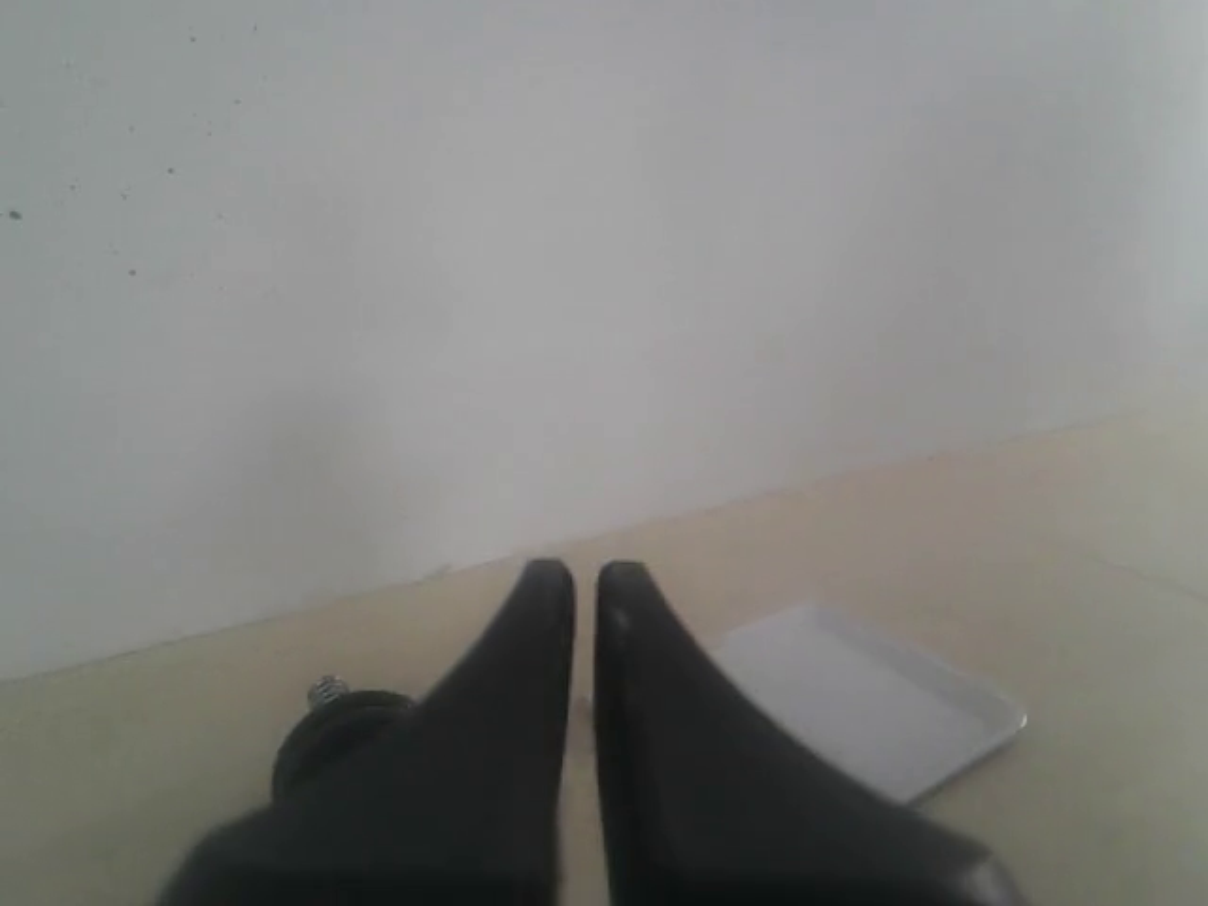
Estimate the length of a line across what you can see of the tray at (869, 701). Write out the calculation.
True size ≈ 19.2 cm
Opposite edges: (730, 632), (978, 760)
Apparent size = √((978 - 730)² + (760 - 632)²) = 279 px
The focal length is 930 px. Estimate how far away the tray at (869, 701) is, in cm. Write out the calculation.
Depth = focal length × true size / apparent size = 930 × 19.2 / 279 = 64.0 cm
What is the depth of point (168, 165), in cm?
59.9
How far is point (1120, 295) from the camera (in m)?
1.12
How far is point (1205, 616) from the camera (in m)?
0.75
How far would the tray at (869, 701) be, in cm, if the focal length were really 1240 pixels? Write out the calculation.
Depth = focal length × true size / apparent size = 1240 × 19.2 / 279 = 85.3 cm
